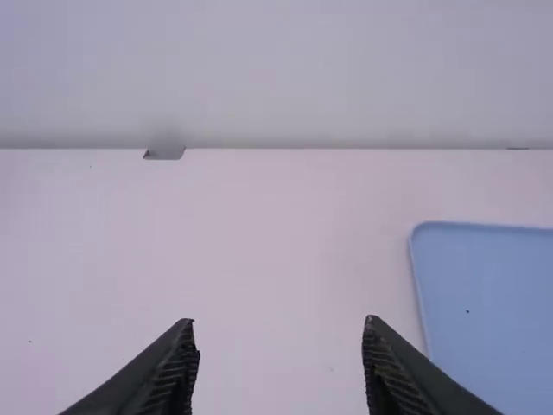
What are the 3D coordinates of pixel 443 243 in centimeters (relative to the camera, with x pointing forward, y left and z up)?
(39.7, -19.6, -3.7)

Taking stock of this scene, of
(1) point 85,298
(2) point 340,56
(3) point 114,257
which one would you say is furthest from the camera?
(2) point 340,56

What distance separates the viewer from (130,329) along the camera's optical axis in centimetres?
34.1

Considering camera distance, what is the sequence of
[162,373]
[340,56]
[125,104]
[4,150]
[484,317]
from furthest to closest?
[4,150] > [125,104] > [340,56] > [484,317] > [162,373]

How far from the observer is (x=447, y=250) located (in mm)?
390

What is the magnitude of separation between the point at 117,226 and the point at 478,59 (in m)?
0.535

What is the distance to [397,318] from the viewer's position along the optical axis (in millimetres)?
337

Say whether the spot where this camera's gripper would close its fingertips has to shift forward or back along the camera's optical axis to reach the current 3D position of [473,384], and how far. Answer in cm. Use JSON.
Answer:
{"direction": "forward", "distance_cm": 19.4}

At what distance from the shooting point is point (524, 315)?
331 mm

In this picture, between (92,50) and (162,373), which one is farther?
(92,50)

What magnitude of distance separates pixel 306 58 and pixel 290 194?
0.192 metres

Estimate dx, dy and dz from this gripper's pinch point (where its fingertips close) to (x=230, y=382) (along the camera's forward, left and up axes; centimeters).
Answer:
(20.6, 4.3, -11.8)

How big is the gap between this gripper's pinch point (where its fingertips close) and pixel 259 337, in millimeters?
251

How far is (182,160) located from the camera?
54.6 cm

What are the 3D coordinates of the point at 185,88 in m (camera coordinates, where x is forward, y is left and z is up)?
(0.518, 0.142, 0.189)

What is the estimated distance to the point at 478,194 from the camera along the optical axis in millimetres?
459

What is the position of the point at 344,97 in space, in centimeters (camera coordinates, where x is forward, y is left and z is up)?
(51.1, -10.1, 17.3)

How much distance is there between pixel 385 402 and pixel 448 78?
1.665 feet

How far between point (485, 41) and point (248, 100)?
333 mm

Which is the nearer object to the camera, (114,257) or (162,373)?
(162,373)

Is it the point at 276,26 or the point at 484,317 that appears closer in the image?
the point at 484,317

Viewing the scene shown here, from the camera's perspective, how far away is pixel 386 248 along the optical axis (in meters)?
0.400

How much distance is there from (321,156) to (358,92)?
108mm

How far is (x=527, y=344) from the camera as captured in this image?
31.0 cm

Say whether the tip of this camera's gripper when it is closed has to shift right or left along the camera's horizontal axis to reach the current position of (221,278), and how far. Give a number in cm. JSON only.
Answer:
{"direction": "left", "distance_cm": 6.3}

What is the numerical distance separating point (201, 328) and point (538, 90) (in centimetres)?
55.3

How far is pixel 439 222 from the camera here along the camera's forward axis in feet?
1.349
